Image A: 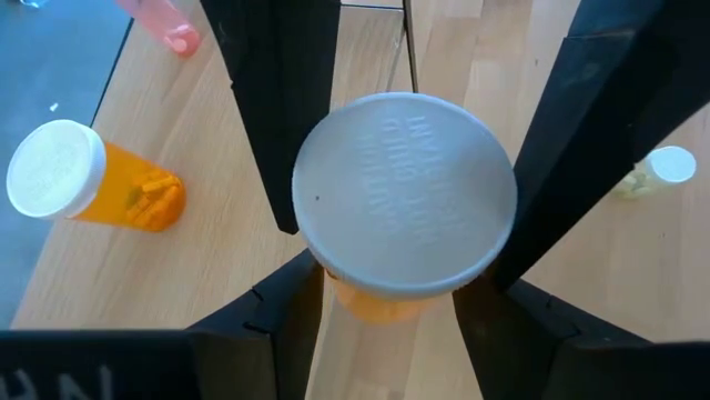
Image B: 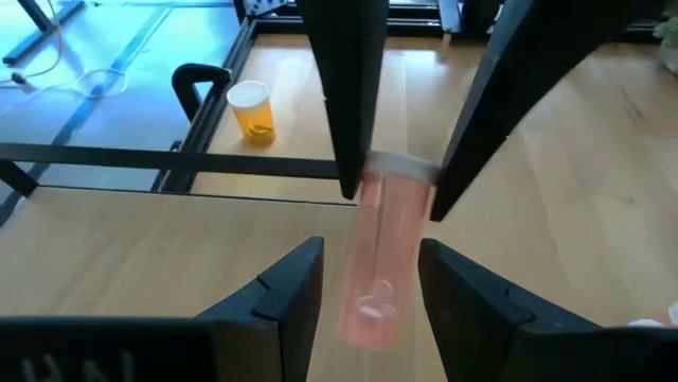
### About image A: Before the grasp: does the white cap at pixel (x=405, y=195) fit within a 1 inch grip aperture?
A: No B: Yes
A

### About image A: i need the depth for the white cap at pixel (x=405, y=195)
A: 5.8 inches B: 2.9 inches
B

